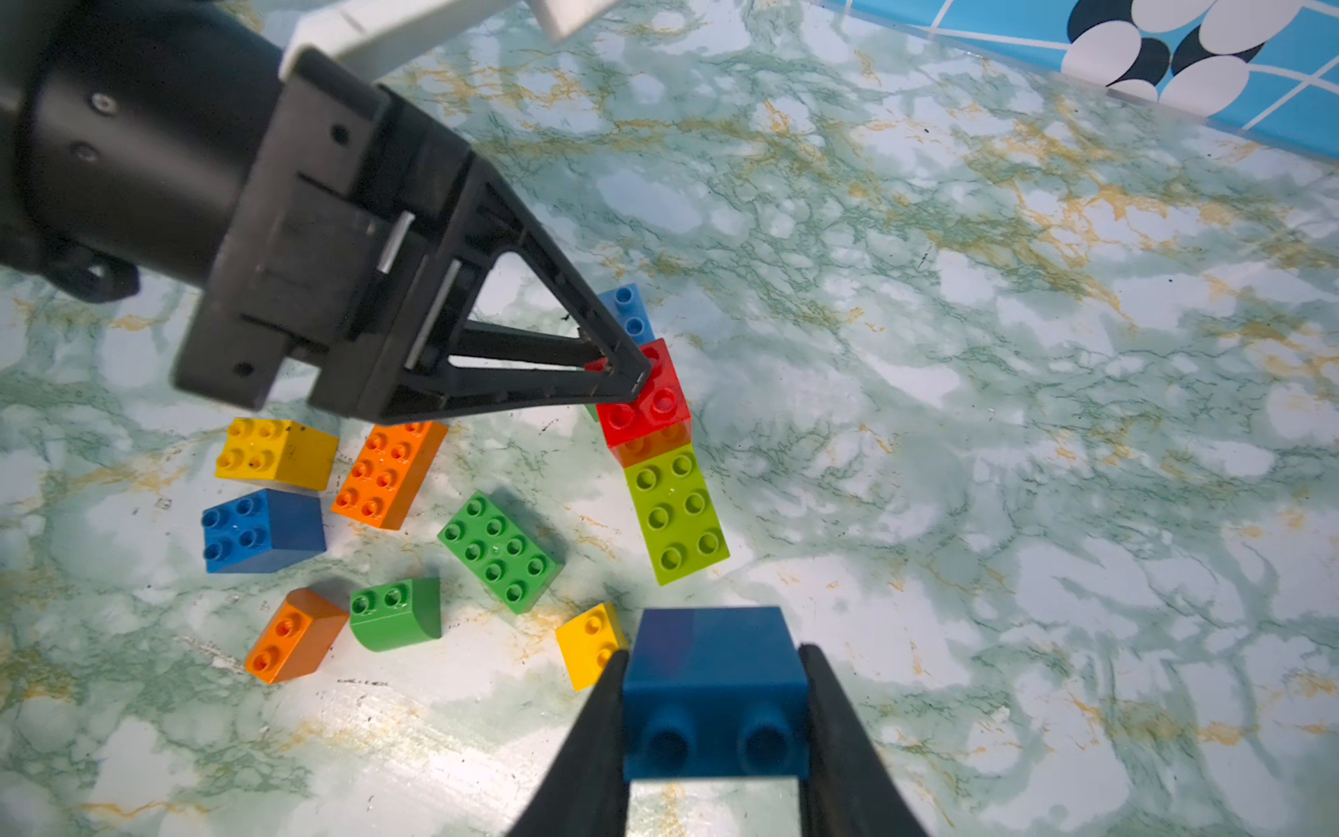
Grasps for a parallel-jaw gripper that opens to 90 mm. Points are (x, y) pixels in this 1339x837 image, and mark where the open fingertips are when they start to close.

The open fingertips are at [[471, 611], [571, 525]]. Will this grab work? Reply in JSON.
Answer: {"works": true}

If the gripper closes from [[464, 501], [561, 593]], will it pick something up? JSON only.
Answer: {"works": true}

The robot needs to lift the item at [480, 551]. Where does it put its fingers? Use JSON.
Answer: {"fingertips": [[472, 594], [538, 513]]}

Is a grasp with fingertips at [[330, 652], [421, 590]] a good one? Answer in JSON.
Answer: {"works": false, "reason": "finger_hits_object"}

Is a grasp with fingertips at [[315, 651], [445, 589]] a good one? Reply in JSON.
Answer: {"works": false, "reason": "blocked"}

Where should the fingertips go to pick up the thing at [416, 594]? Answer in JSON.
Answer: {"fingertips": [[377, 551], [423, 686]]}

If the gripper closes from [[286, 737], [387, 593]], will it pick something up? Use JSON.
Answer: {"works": false, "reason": "slips"}

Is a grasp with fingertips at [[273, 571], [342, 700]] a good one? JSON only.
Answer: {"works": false, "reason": "blocked"}

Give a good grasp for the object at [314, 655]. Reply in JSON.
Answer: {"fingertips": [[265, 720], [345, 555]]}

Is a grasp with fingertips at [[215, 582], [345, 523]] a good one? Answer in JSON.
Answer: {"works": true}

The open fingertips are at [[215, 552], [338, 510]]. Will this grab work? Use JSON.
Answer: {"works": true}

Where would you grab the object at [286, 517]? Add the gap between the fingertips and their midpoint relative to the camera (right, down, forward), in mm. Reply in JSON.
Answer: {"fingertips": [[213, 577], [343, 507]], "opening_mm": 72, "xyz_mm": [-238, 70, 266]}

